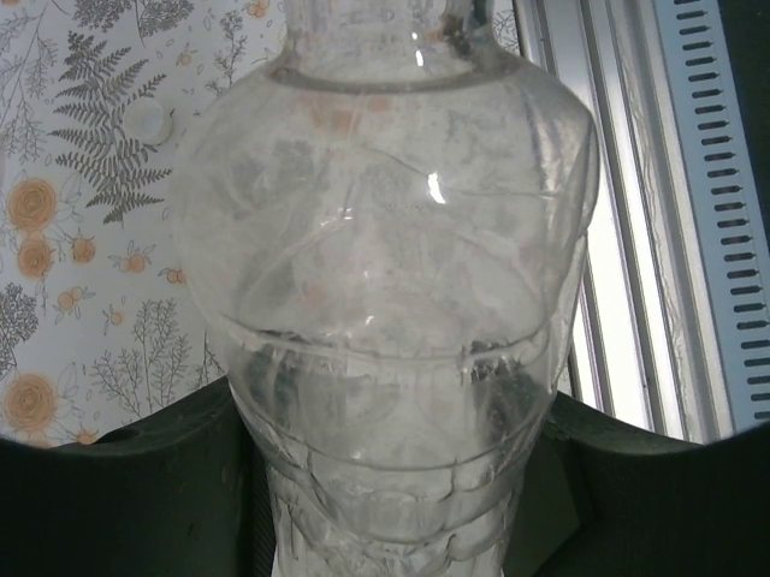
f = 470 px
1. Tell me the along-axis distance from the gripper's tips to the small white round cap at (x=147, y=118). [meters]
0.24 meters
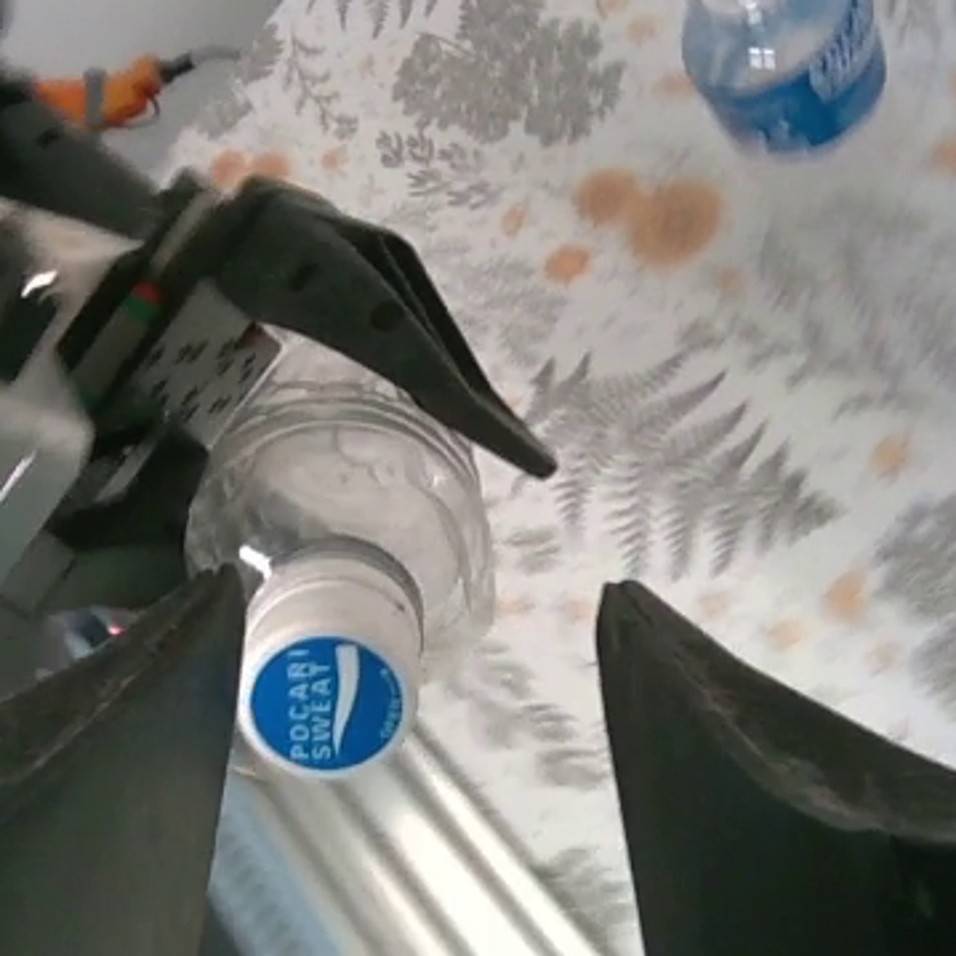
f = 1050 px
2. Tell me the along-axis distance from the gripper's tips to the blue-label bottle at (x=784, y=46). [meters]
0.25 meters
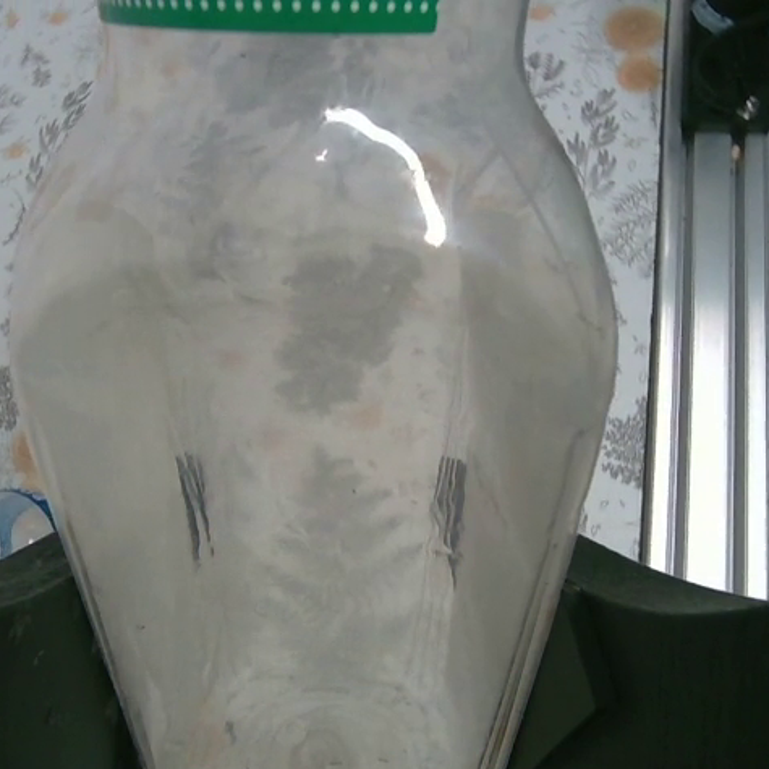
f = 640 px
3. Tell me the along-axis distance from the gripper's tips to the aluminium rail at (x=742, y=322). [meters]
0.19 meters
